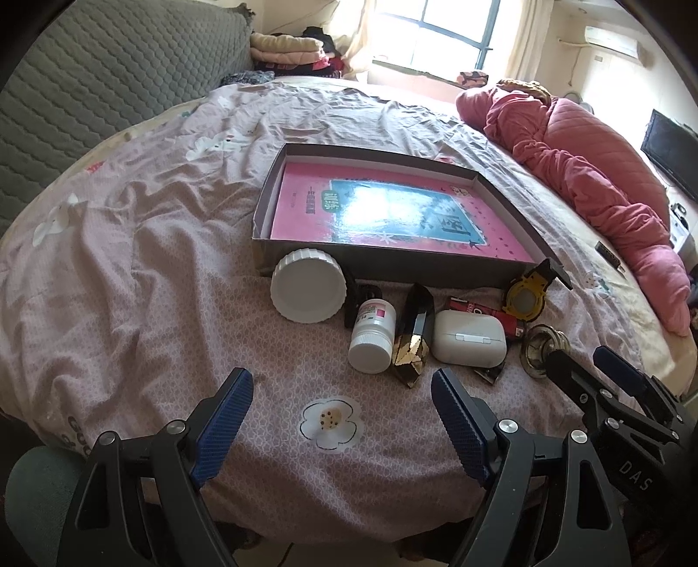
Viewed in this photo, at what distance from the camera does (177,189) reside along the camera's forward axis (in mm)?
256

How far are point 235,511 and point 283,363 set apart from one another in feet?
0.302

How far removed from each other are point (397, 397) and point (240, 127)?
54.1 centimetres

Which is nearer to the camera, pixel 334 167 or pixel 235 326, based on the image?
pixel 235 326

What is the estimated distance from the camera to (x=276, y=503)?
0.340 ft

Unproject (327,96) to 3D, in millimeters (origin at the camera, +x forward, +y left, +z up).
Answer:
(684, 54, 648)

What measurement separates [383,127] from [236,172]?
380mm

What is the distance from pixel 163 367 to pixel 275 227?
14.9 cm

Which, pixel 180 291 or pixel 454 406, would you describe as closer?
pixel 454 406

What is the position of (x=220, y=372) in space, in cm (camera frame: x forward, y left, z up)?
(13.9, 7.1, -4.2)

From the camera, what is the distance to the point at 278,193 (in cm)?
26.8

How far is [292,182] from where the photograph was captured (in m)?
0.290

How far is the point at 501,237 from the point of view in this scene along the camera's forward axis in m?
0.283

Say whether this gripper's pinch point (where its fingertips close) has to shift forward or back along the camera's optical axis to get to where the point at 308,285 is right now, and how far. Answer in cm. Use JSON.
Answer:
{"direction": "forward", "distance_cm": 4.0}

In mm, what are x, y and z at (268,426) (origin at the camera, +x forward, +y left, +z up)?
(126, 39, -67)

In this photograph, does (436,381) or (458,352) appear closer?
(436,381)

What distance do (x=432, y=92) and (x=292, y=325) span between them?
3.080 metres

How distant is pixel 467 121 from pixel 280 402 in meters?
1.221

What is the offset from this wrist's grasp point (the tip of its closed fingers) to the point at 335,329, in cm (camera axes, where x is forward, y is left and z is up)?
(4.7, 0.5, 1.5)

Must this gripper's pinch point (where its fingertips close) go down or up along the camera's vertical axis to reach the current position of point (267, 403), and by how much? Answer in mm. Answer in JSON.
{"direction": "down", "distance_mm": 22}

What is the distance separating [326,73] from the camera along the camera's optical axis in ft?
4.549

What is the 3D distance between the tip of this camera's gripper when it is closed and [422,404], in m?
0.058

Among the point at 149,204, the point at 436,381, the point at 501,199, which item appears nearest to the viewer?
the point at 436,381

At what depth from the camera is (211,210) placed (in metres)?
0.250

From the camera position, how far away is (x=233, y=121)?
0.435 metres

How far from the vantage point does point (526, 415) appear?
5.74 inches

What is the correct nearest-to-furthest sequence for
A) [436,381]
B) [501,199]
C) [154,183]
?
[436,381] → [154,183] → [501,199]
